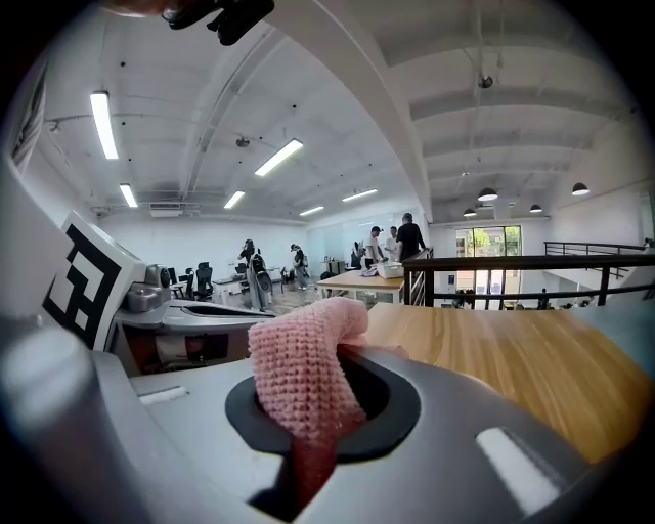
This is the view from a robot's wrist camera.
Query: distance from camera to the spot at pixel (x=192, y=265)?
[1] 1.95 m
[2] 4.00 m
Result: [2] 4.00 m
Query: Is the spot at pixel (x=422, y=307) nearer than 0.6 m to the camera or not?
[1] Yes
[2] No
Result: [2] No
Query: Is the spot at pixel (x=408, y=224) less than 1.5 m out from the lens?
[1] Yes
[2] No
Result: [2] No
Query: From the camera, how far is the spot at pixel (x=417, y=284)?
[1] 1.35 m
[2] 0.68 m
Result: [1] 1.35 m
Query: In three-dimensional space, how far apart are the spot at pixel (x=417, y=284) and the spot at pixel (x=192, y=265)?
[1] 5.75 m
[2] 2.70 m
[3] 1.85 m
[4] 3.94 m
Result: [1] 5.75 m
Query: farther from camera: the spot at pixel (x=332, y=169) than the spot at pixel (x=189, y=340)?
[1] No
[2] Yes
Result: [2] Yes
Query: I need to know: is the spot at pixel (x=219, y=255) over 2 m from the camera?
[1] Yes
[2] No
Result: [1] Yes
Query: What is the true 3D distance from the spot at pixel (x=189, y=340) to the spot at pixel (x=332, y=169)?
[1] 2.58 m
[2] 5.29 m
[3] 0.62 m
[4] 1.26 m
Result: [2] 5.29 m
